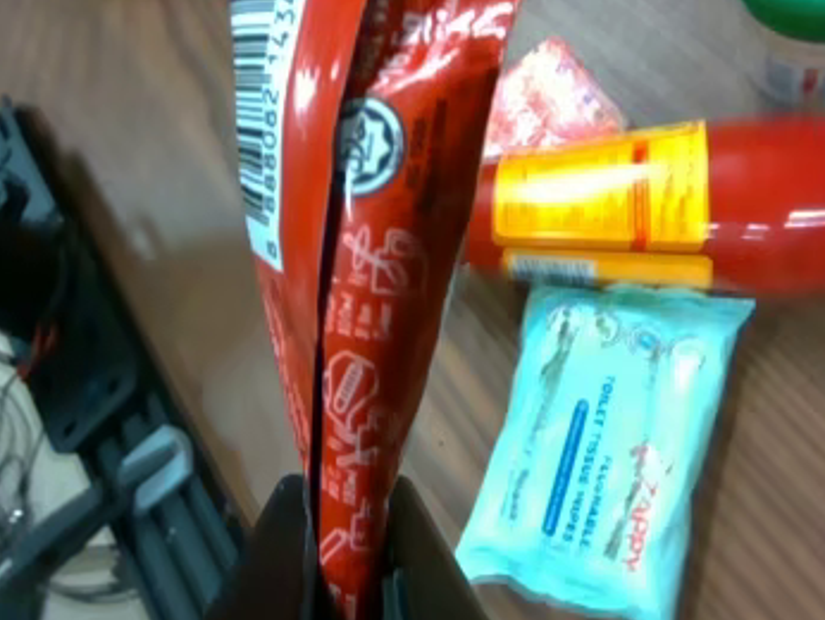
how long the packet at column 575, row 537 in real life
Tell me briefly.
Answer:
Probably 11.5 cm.
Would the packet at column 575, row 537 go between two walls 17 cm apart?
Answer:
yes
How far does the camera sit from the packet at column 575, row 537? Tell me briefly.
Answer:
27.0 cm from the camera.
